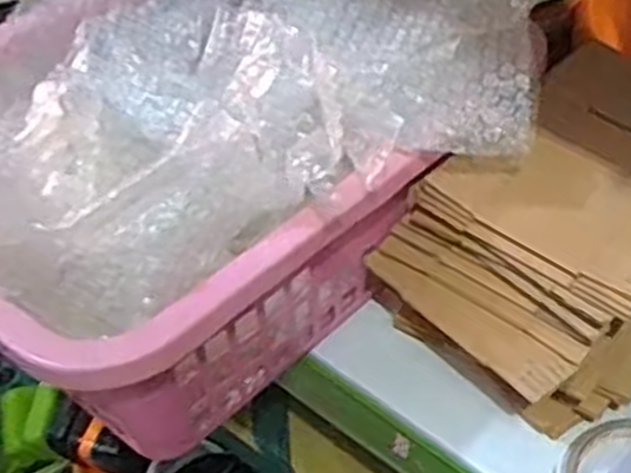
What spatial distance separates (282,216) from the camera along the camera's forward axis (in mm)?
501

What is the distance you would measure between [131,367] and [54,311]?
0.062m

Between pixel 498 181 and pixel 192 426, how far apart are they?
246mm

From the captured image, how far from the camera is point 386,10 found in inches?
22.73

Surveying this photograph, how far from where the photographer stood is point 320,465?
716 mm

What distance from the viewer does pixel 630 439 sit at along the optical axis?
53.0cm

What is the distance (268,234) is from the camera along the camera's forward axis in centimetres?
49.8

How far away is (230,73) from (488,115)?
0.570ft

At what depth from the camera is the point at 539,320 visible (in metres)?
0.530

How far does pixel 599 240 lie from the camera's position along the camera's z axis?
1.673 ft

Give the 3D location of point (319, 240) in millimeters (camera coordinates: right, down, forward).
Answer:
(4, 3, 513)

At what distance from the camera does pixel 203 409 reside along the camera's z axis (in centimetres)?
55.4

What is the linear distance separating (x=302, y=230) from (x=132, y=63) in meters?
0.203

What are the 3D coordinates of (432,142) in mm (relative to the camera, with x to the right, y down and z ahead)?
(72, -56, 533)

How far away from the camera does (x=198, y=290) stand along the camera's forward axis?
47.9cm

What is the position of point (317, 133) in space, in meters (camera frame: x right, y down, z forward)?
(0.005, -0.059, 0.538)

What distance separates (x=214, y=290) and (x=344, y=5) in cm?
22.2
